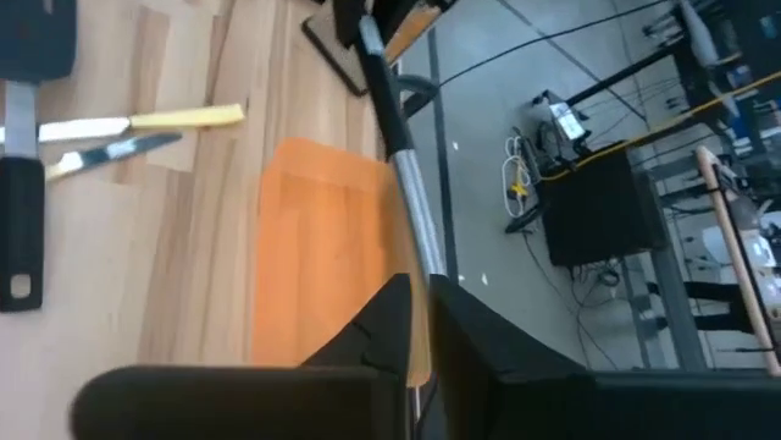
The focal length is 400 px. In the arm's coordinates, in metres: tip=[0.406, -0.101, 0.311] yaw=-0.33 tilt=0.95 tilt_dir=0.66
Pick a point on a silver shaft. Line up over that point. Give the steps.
Silver shaft: at (422, 234)
Going straight down, the gripper lands at: (175, 355)
Gap right in the image ~ 0.061 m
Gap up in the image ~ 0.051 m
Image right, in the arm's axes = (cos(yaw), sin(yaw)) = (cos(-0.33), sin(-0.33)) = (0.946, -0.324)
Image up, in the arm's axes = (-sin(yaw), cos(yaw)) = (0.324, 0.946)
Move = gap right * image right + gap up * image up = 0.061 * (0.946, -0.324) + 0.051 * (0.324, 0.946) = (0.074, 0.028) m
Goal = tip + move = (0.406, -0.101) + (0.074, 0.028) = (0.480, -0.073) m
Distance to move = sqrt(0.074**2 + 0.028**2) = 0.079 m
Already lined up (within 0.02 m)? 0.079 >= 0.02, so no
